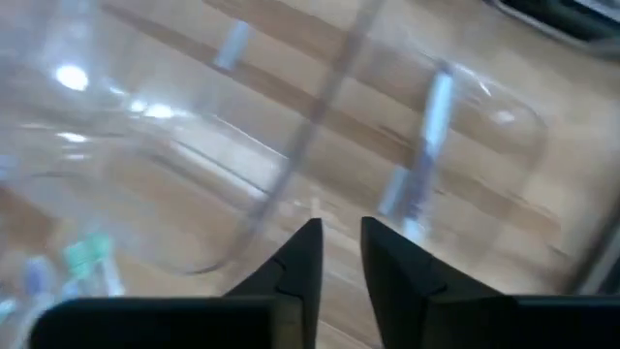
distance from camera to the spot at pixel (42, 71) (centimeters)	26.4
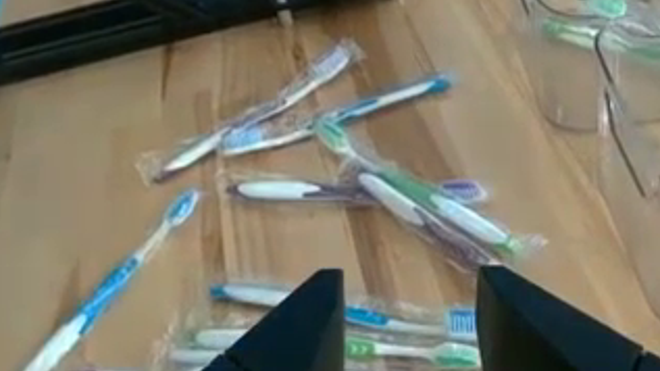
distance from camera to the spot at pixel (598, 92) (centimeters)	49.3
